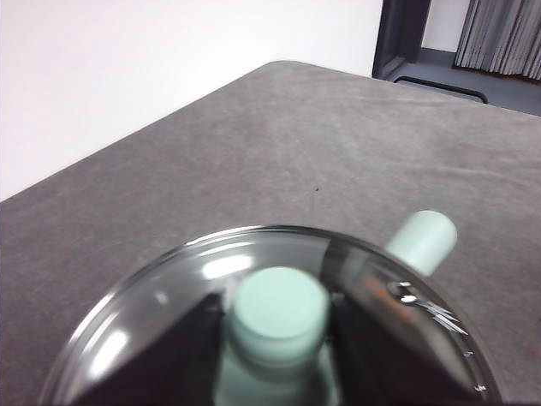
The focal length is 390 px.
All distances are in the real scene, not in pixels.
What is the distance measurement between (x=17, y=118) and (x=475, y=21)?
3127 mm

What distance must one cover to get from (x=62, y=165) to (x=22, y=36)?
156 millimetres

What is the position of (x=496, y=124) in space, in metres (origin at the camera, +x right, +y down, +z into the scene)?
(0.349, -0.121, 0.599)

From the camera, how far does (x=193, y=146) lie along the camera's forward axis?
54.5 centimetres

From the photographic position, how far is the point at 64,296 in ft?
1.13

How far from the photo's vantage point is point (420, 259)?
0.742 feet

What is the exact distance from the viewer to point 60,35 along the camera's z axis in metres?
0.44

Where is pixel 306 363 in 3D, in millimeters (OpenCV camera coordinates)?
(10, 44, 106)

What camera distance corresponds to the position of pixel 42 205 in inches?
17.42

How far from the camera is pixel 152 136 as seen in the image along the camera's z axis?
565 mm

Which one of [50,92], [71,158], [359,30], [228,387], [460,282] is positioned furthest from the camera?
[359,30]

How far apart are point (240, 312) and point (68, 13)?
46.9 cm

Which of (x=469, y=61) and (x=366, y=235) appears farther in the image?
(x=469, y=61)

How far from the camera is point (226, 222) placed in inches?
16.55

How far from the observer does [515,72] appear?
9.121 feet

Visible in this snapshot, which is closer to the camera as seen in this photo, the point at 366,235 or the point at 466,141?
the point at 366,235

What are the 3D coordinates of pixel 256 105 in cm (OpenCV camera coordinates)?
(-2.3, -16.2, 64.7)

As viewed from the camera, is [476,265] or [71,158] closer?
[476,265]

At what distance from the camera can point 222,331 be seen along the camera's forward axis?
0.11 m

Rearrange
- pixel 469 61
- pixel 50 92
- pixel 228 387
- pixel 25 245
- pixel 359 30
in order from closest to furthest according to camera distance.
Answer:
pixel 228 387, pixel 25 245, pixel 50 92, pixel 359 30, pixel 469 61

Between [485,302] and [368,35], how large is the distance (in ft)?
3.58

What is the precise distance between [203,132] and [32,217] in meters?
0.25

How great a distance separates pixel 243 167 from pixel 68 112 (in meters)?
0.22
